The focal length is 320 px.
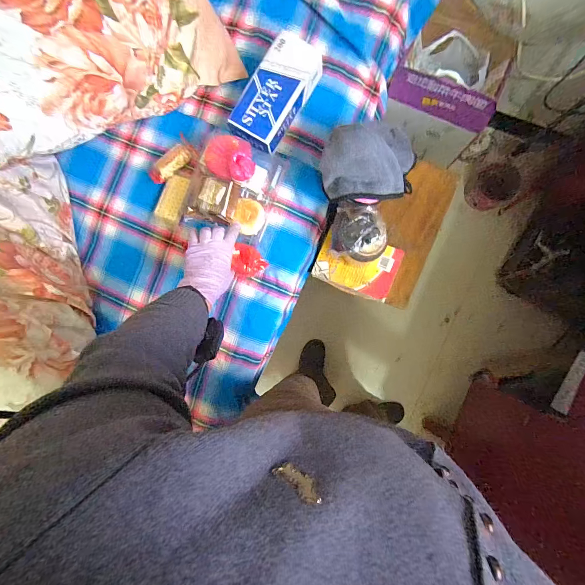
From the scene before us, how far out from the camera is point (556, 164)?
0.98 m

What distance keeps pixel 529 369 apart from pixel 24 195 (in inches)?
54.99

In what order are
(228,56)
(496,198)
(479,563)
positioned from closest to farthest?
(479,563), (228,56), (496,198)

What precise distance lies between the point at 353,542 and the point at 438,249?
3.749 ft

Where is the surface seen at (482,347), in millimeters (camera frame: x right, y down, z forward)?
(672, 193, 1117)

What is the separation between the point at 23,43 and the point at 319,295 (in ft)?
3.09

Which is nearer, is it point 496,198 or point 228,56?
point 228,56

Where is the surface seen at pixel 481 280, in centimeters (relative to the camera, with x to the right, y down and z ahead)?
(68.4, -4.4, 114.1)

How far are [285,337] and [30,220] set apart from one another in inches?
31.67

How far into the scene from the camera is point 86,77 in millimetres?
484

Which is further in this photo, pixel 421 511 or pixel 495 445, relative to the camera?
pixel 495 445

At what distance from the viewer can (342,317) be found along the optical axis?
1169mm

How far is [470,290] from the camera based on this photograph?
114.1 cm

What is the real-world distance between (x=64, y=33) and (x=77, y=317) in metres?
0.44

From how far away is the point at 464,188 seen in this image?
3.673 feet

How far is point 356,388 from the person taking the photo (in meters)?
1.15

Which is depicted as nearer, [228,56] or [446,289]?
[228,56]

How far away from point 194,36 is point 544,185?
3.621ft

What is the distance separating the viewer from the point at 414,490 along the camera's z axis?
0.645ft

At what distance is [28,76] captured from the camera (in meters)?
0.45

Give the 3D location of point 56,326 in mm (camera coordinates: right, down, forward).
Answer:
(-392, 57, 524)

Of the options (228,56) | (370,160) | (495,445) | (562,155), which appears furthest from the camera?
(562,155)

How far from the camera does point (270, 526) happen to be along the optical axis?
138mm
